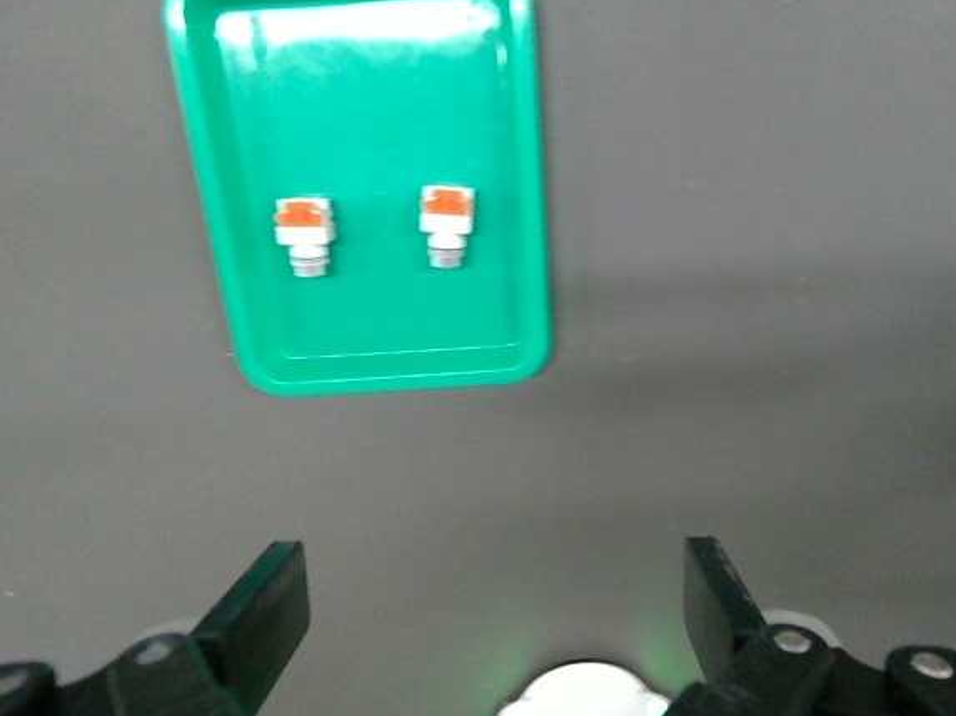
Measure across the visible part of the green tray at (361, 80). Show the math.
Actual size ≈ 26.5 cm
Opposite edges: (199, 182), (541, 164)
Apparent size = √((541 - 199)² + (182 - 164)²) = 342 px
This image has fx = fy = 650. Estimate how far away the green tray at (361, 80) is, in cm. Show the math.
Depth = focal length × actual size / apparent size = 650 × 26.5 / 342 = 50.4 cm
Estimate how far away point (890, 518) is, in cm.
64.8
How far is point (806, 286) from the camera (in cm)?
56.7
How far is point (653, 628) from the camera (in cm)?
68.5
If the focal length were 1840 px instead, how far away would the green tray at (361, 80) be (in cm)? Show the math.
Depth = focal length × actual size / apparent size = 1840 × 26.5 / 342 = 142.6 cm
